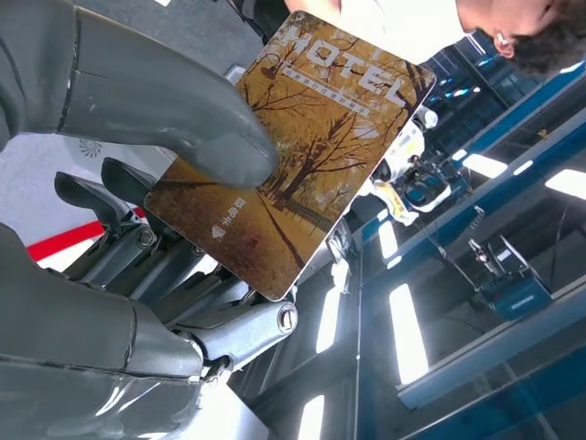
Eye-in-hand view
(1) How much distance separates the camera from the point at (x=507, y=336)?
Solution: The point at (x=507, y=336) sits about 232 cm away.
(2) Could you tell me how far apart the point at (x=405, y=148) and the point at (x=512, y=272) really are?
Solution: My estimate is 87 cm.
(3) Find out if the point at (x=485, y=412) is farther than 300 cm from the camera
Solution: no
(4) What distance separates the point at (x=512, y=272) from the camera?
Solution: It's about 218 cm away.
